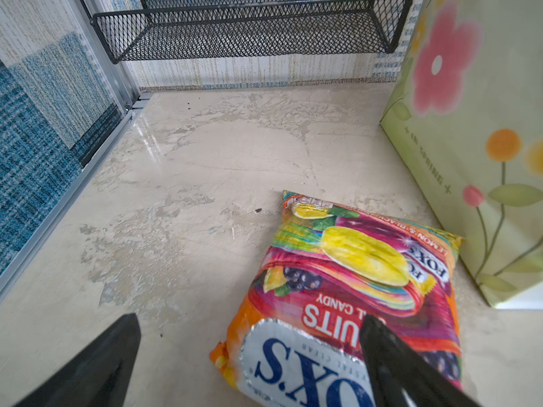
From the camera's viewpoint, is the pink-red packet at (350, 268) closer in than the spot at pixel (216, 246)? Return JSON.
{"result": true}

